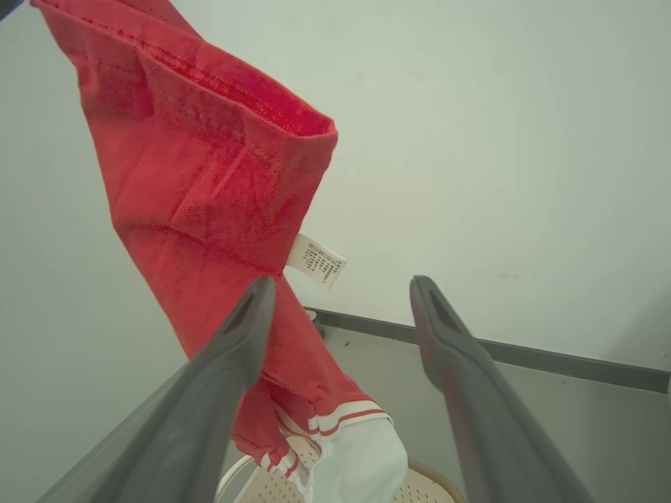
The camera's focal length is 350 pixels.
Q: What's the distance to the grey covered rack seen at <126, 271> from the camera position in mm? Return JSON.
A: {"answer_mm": null}
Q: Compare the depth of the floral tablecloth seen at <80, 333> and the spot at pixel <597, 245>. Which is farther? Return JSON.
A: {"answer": null}
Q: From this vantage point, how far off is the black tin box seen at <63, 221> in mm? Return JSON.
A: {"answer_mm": null}
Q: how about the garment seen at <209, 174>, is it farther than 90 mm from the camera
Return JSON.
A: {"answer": true}
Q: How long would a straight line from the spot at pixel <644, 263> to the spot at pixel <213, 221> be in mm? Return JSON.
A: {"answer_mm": 561}
